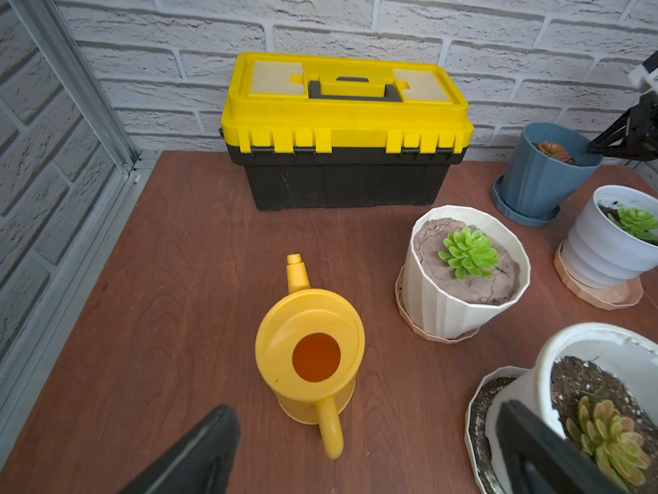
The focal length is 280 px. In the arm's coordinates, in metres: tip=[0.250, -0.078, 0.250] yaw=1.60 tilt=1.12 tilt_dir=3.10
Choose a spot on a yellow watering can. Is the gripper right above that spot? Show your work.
Yellow watering can: pixel (288, 325)
Where the gripper would land: (340, 452)
Offset right in the picture ≈ -0.053 m
Offset up in the picture ≈ 0.087 m
Picture right, in the arm's axes = (cos(yaw), sin(yaw)) = (cos(1.60), sin(1.60)) = (-0.029, 1.000)
Picture up, in the arm's axes = (-sin(yaw), cos(yaw)) = (-1.000, -0.029)
Move = offset right * picture right + offset up * picture up = -0.053 * (-0.029, 1.000) + 0.087 * (-1.000, -0.029) = (-0.085, -0.056) m
Goal = tip + move = (0.250, -0.078) + (-0.085, -0.056) = (0.165, -0.134) m
Length of the move = sqrt((-0.085)^2 + (-0.056)^2) = 0.102 m
Lined up (within 0.02 m)? 0.102 >= 0.02, so no
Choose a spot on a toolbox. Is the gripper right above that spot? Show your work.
Toolbox: pixel (344, 170)
Where the gripper would land: (340, 452)
Offset right in the picture ≈ -0.016 m
Offset up in the picture ≈ 0.348 m
Picture right, in the arm's axes = (cos(yaw), sin(yaw)) = (cos(1.60), sin(1.60)) = (-0.029, 1.000)
Picture up, in the arm's axes = (-sin(yaw), cos(yaw)) = (-1.000, -0.029)
Move = offset right * picture right + offset up * picture up = -0.016 * (-0.029, 1.000) + 0.348 * (-1.000, -0.029) = (-0.348, -0.026) m
Goal = tip + move = (0.250, -0.078) + (-0.348, -0.026) = (-0.098, -0.104) m
Length of the move = sqrt((-0.348)^2 + (-0.026)^2) = 0.349 m
Lined up (within 0.02 m)? 0.349 >= 0.02, so no
